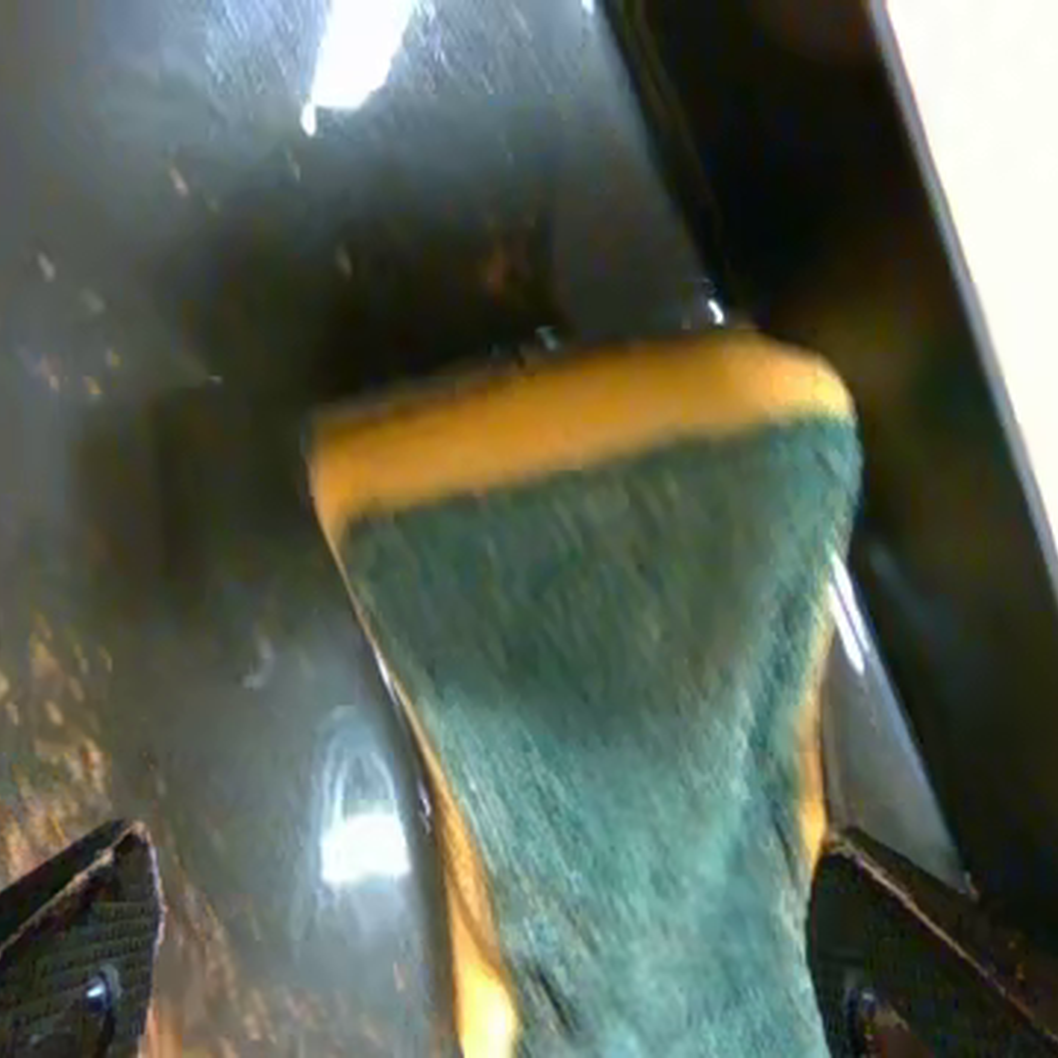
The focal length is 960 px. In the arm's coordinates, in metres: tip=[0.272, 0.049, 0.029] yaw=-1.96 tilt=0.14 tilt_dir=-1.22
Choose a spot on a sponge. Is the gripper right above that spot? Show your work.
Sponge: pixel (589, 509)
Where the gripper would land: (470, 828)
Error right in the picture ≈ 0.011 m
Error up in the picture ≈ 0.037 m
Picture right, in the arm's axes = (cos(yaw), sin(yaw)) = (cos(-1.96), sin(-1.96)) = (-0.379, -0.925)
Picture up, in the arm's axes = (-sin(yaw), cos(yaw)) = (0.925, -0.379)
Move = error right × picture right + error up × picture up = 0.011 × (-0.379, -0.925) + 0.037 × (0.925, -0.379) = (0.030, -0.024) m
New position = tip + move = (0.272, 0.049) + (0.030, -0.024) = (0.302, 0.025) m
Length of the move = √(0.030² + (-0.024)²) = 0.038 m
Lined up (within 0.02 m)? 0.038 ≥ 0.02, so no
